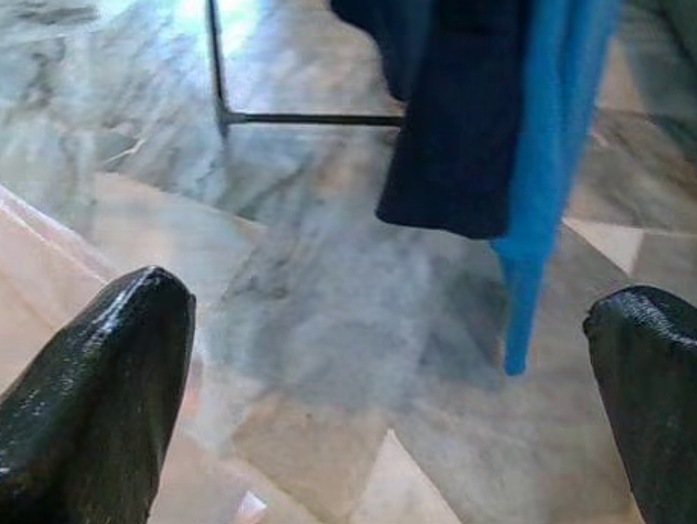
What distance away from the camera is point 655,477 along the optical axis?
82mm

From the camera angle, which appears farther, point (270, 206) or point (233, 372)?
point (270, 206)

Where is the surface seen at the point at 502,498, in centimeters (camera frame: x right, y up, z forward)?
(19.0, -29.1, 74.0)

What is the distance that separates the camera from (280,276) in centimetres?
94.5

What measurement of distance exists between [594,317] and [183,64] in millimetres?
1305

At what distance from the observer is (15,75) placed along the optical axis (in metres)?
1.261

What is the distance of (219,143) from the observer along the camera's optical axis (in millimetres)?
1130

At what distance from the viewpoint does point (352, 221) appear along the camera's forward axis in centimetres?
101.1

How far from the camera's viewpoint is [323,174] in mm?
1078

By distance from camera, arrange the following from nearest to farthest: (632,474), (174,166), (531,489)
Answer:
(632,474), (531,489), (174,166)

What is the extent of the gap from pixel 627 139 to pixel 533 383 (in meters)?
0.546

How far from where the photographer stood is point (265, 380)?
83.8 centimetres

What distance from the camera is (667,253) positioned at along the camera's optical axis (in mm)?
956

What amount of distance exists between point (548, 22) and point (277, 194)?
26.48 inches

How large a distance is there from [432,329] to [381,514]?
0.892ft

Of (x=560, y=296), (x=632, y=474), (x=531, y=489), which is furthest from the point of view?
(x=560, y=296)

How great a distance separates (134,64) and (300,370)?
31.44 inches

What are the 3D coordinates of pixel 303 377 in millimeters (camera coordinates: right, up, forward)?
(-62, -159, 841)

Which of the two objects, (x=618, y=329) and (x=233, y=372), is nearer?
(x=618, y=329)

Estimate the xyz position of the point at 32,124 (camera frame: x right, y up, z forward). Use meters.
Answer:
(-0.597, 0.260, 1.168)

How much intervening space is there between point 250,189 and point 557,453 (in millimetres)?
636

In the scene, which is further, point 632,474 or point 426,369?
point 426,369

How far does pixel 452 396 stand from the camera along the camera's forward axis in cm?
82.2
